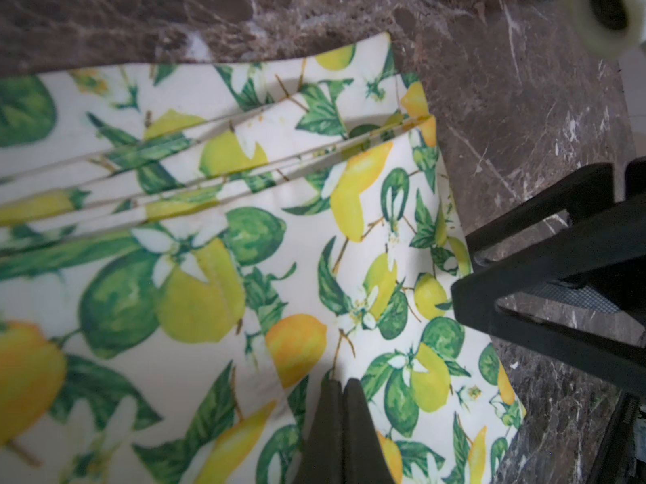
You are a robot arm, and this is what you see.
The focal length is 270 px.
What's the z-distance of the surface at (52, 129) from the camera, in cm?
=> About 7.0 centimetres
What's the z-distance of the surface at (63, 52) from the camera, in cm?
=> About 8.0 centimetres
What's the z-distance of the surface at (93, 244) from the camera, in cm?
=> About 6.7 centimetres
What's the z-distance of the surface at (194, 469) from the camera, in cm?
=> About 7.1 centimetres
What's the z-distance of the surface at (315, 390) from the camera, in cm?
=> About 9.0 centimetres
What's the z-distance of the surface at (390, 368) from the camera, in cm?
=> About 10.6 centimetres
